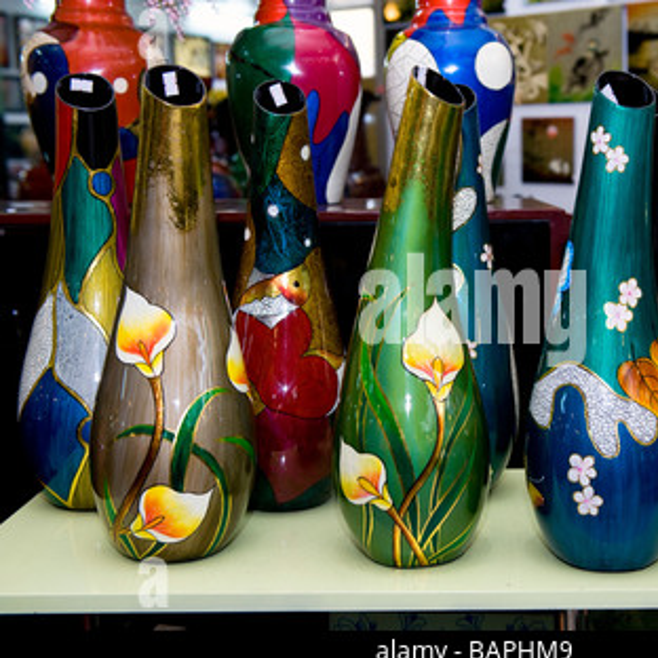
<question>Find the distance between the gold vase at (171, 353) and the camera. Answer in meters. Digits only.</question>
<answer>0.853</answer>
<question>Find the depth of the lacquerware vase at (412, 363). Answer in meters. Digits only.</question>
<answer>0.840</answer>
<question>From this vantage point, how far off is the tall vase with narrow neck at (610, 363) (meters)? Digits only.</question>
<answer>0.829</answer>
<question>How far is the lacquerware vase at (412, 363) from the tall vase with narrow neck at (610, 363) (meters)? Digits only.</question>
<answer>0.119</answer>
